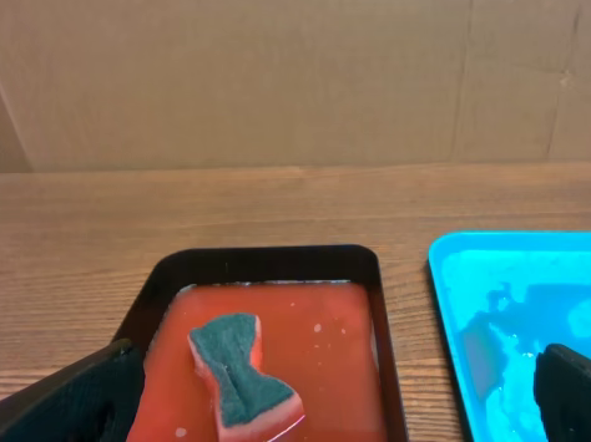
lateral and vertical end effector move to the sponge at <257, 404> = left: 4.8 centimetres, down: 13.0 centimetres
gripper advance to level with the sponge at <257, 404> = 9.4 centimetres
